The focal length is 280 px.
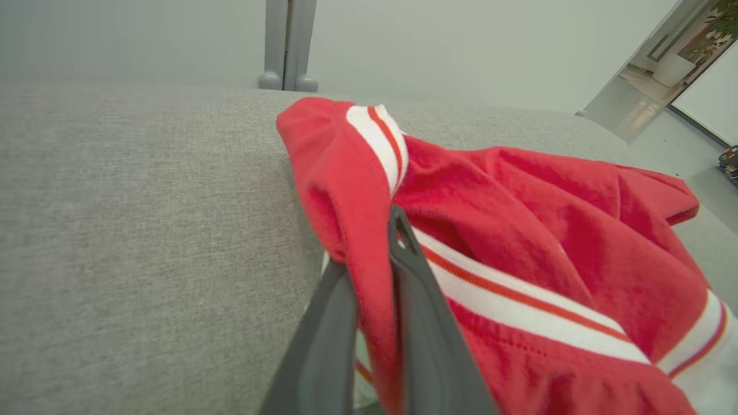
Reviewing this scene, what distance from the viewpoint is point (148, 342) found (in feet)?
0.318

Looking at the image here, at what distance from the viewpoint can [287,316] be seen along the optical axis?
0.117m

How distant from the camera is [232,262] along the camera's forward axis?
12.6cm

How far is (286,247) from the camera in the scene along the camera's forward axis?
13.9 cm

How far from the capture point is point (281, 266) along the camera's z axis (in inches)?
5.16

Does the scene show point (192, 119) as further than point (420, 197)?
Yes

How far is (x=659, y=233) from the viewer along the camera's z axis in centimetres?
13.8

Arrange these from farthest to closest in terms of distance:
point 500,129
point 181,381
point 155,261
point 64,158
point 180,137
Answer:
point 500,129, point 180,137, point 64,158, point 155,261, point 181,381

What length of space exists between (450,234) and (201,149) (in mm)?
154

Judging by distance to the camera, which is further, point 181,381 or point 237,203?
point 237,203

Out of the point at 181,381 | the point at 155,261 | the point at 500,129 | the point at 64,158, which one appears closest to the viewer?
the point at 181,381

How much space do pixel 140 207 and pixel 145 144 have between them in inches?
2.01

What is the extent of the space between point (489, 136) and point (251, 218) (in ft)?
0.852

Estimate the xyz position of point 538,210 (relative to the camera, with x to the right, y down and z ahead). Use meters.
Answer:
(0.077, 0.008, 0.131)

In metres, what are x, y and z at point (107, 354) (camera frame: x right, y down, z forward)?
(-0.092, 0.056, 0.091)

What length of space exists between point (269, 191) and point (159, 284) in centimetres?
6.8

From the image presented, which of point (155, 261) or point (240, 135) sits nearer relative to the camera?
point (155, 261)

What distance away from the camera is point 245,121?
0.202 m

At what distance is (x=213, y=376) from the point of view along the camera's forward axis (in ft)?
0.315

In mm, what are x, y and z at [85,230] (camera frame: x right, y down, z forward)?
(-126, 16, 116)

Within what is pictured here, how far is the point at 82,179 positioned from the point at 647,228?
11.24 inches

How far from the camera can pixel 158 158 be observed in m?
0.155

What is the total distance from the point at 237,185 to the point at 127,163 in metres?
0.059
